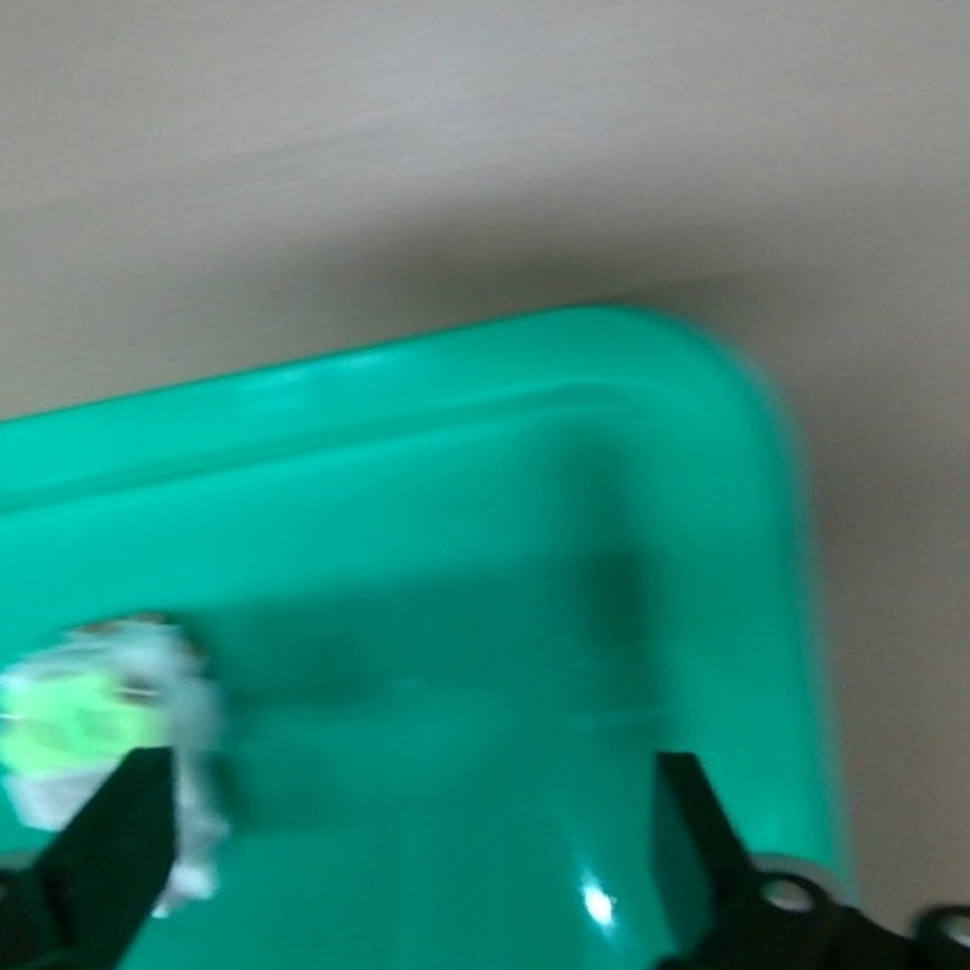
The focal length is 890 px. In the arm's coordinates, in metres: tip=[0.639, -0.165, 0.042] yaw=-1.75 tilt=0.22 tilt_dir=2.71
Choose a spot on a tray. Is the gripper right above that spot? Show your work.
Tray: at (488, 573)
Going straight down, the gripper lands at: (438, 643)
Gap right in the picture ≈ 0.012 m
Gap up in the picture ≈ 0.018 m
Picture right, in the arm's axes = (cos(yaw), sin(yaw)) = (cos(-1.75), sin(-1.75)) = (-0.178, -0.984)
Picture up, in the arm's axes = (-sin(yaw), cos(yaw)) = (0.984, -0.178)
Move = gap right × picture right + gap up × picture up = 0.012 × (-0.178, -0.984) + 0.018 × (0.984, -0.178) = (0.016, -0.015) m
Target = tip + move = (0.639, -0.165) + (0.016, -0.015) = (0.655, -0.180) m
Distance to move = √(0.016² + (-0.015)²) = 0.022 m
Lined up (within 0.02 m)? 0.022 ≥ 0.02, so no
